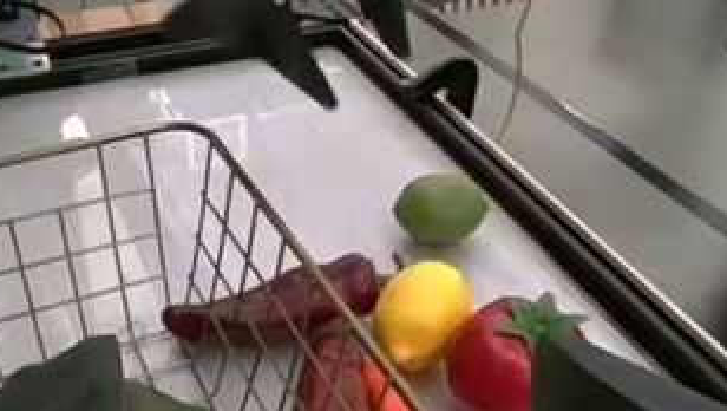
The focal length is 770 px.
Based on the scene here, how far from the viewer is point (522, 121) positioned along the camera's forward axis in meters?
2.425

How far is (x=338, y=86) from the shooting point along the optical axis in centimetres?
71.2

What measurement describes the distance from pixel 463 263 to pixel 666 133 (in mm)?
2091

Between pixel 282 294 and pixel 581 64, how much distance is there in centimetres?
253.7

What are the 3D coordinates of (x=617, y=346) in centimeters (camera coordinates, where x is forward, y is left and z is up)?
(47.0, -14.6, -8.3)

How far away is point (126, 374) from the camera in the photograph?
415 millimetres

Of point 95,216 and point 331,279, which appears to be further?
point 95,216

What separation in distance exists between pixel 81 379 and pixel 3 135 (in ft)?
1.929

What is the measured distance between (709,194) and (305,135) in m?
1.801

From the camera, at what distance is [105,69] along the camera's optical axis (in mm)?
692

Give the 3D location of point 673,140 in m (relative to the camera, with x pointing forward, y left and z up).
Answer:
(2.394, -0.890, 0.185)

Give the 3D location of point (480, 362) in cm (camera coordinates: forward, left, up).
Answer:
(38.4, -5.5, -7.7)

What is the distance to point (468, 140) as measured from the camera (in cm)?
62.7

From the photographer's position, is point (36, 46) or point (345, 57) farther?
point (345, 57)

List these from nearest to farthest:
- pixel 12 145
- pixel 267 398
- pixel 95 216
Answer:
pixel 267 398, pixel 95 216, pixel 12 145

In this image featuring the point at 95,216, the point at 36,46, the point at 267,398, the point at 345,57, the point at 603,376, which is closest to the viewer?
the point at 603,376

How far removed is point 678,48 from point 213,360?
2846 mm

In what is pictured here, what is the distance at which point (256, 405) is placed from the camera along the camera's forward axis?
40.8 centimetres

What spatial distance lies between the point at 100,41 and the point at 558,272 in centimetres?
48.1

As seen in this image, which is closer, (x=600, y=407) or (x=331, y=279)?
(x=600, y=407)

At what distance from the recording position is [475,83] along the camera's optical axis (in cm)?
71.1

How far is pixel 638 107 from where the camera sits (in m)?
2.548

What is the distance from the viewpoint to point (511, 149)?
2.271m
